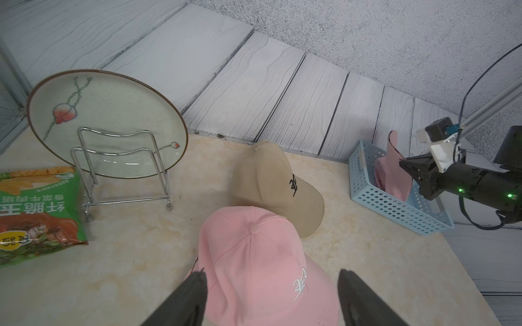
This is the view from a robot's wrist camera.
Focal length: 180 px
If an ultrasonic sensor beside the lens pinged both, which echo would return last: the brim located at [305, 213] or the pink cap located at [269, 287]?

The brim.

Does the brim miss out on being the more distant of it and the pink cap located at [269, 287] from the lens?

No.

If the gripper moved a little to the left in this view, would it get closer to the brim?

No.

